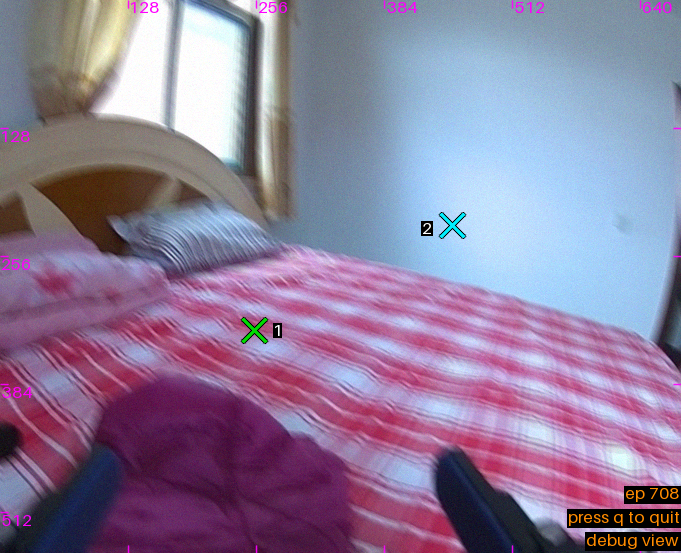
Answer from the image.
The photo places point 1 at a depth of 745 mm.
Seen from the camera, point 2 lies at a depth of 2259 mm.
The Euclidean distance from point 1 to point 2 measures 1797 mm.
